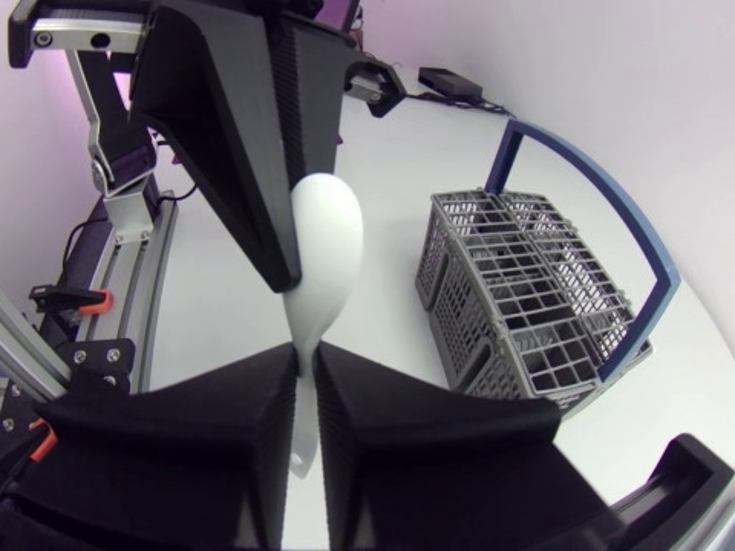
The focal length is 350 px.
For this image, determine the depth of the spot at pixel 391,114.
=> 0.833 m.
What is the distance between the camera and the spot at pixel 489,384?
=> 0.249 m.
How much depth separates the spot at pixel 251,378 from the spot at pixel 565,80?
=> 0.612 m.
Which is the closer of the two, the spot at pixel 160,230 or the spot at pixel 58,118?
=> The spot at pixel 160,230.
